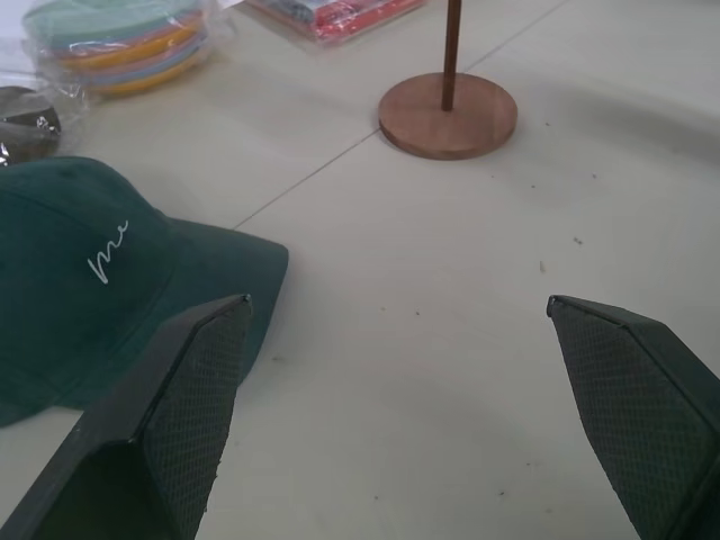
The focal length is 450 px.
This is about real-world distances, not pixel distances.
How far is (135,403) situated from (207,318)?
0.88 inches

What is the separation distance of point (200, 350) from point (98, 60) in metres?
0.530

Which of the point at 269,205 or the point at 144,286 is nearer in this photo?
the point at 144,286

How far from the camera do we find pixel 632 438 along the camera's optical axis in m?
0.073

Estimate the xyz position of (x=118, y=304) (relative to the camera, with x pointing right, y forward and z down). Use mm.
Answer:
(-151, 277, 21)

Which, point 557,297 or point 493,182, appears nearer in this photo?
point 557,297

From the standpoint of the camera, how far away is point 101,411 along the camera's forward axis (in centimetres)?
6.0

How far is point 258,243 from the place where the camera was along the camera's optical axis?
341 millimetres

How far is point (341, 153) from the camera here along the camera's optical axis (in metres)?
0.424

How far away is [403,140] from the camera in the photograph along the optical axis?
16.29 inches

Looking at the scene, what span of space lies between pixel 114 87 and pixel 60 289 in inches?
13.21

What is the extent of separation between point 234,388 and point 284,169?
34.9cm

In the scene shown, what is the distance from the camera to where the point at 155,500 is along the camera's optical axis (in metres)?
0.061

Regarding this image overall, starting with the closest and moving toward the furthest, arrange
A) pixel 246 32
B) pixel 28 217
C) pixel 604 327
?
pixel 604 327 < pixel 28 217 < pixel 246 32

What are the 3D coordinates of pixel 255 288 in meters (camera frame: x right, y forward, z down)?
(-0.071, 0.307, 0.012)

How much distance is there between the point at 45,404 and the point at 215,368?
270 millimetres

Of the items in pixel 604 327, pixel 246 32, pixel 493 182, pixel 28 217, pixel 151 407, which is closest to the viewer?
pixel 151 407

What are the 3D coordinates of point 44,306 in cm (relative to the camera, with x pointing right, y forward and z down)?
(-18.4, 25.6, 2.1)

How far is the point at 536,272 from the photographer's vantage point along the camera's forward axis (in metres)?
0.317

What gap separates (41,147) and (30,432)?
0.292m

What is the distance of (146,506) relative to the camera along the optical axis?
0.060m

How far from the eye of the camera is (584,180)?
0.377 metres
